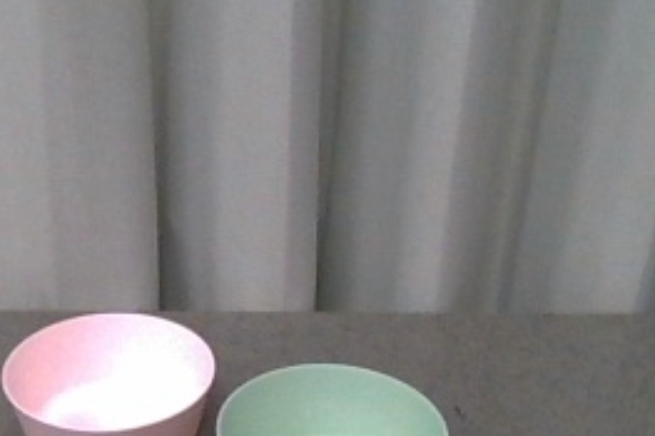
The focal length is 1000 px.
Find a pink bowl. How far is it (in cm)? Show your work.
Position in the image: (108, 389)
Endpoints: (8, 397), (205, 397)
Size in pixels = 205 − 8 = 197 px
Physical size ≈ 11.3 cm
Depth = focal length × physical size ÷ size in pixels = 1000 × 11.3 ÷ 197 = 57.4 cm
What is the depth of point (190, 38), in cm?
64.2
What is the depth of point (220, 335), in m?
0.690
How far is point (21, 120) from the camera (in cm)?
64.5
